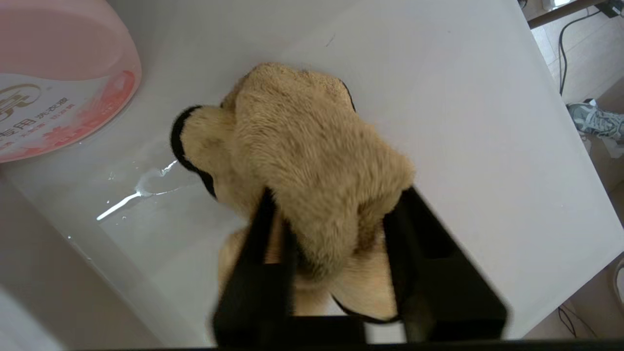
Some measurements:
When the surface at 578,84 and the counter @ 463,122 are compared by camera distance, the farther is the surface at 578,84.
The range from the camera to the surface at 143,68 is 204 millimeters.
From the counter @ 463,122 to the surface at 67,293 it is 304 millimeters.
Judging by eye, the surface at 67,293 is 196 millimeters from the camera.
Judging by eye, the surface at 348,40 is 228 millimeters from the camera.
Straight-line distance, the surface at 106,266 to the surface at 578,84: 1595 millimeters.
